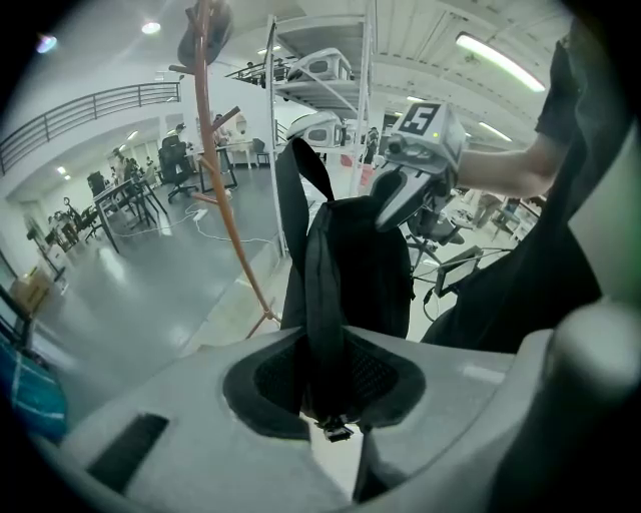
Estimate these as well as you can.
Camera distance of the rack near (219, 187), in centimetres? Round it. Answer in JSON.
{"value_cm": 39}

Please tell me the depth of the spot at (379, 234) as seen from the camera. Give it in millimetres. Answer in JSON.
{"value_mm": 186}

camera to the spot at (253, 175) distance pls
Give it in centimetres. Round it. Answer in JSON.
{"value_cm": 304}

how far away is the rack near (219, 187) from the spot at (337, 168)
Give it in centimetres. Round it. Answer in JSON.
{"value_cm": 250}

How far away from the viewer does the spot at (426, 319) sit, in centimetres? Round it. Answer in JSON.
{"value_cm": 112}

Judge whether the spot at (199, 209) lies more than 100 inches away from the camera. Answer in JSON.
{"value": false}

